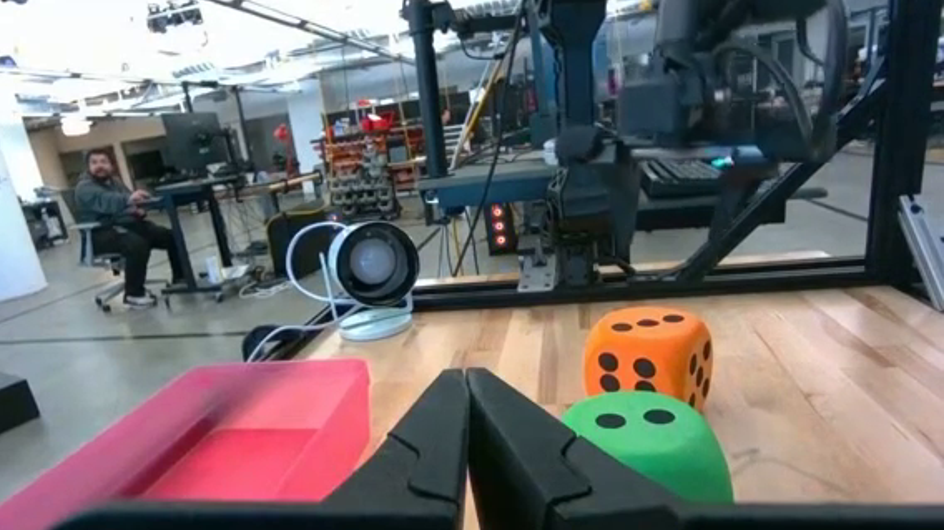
For alignment with the bright green die at x=650, y=431, the direction of travel is right.
The gap between the jaw tips and the orange die at x=650, y=341 is about 33.6 cm.
In the gripper frame, the vertical correction needed to align with the bright green die at x=650, y=431 is 11.4 cm down.
The remaining forward travel before the fingers are even with the bright green die at x=650, y=431 is 15.3 cm.
